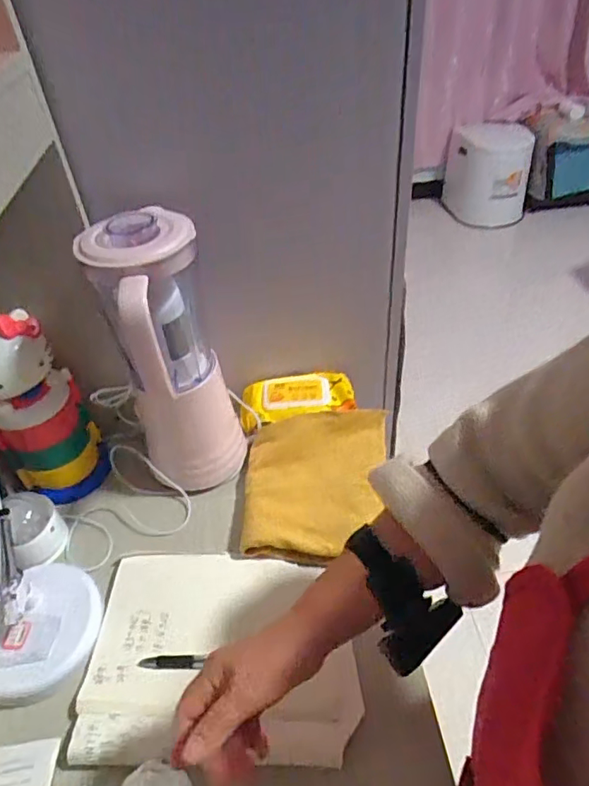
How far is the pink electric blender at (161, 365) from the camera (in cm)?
62.6
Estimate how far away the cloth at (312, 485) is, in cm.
66.8
